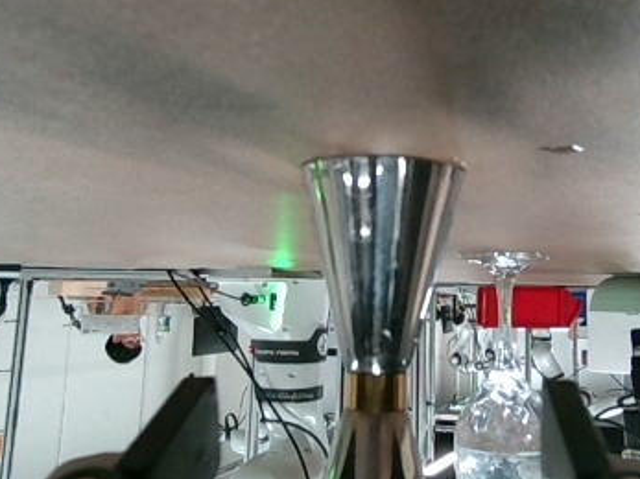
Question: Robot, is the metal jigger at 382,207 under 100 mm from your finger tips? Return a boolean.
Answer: True

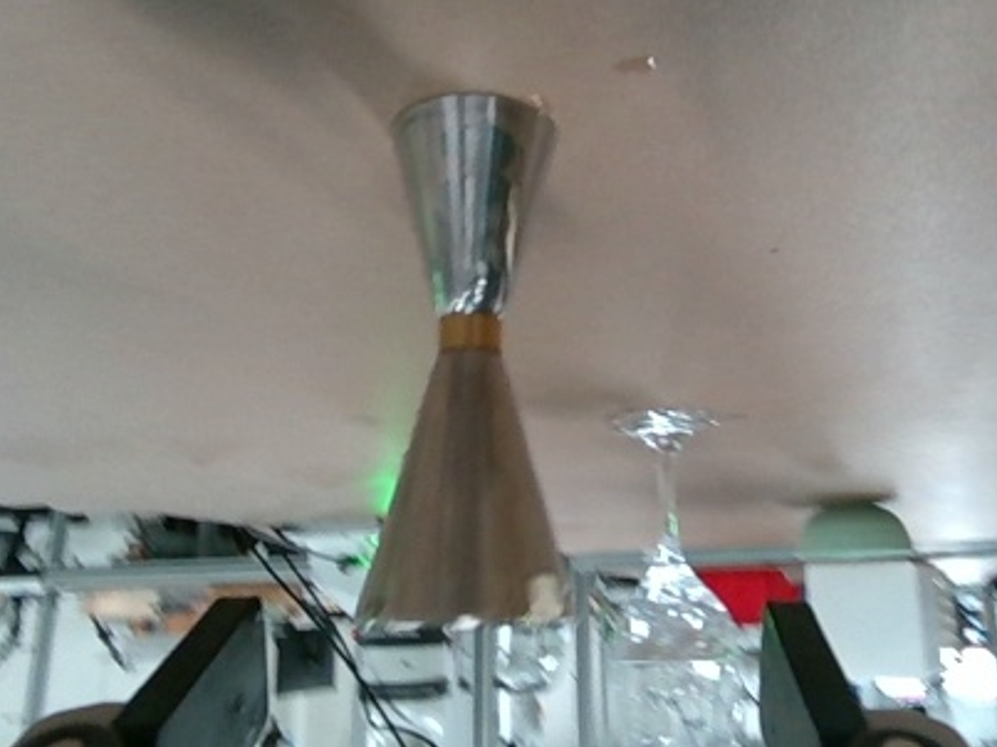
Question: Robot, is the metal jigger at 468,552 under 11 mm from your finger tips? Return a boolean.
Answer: False

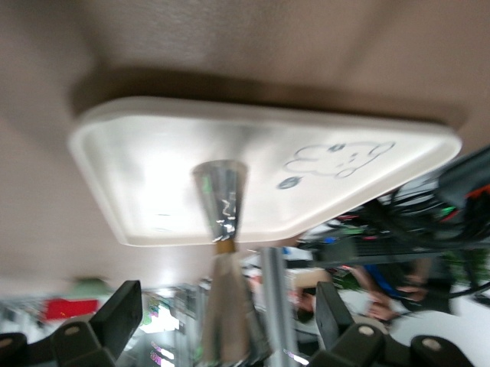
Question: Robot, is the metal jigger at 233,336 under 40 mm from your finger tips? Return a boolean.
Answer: True

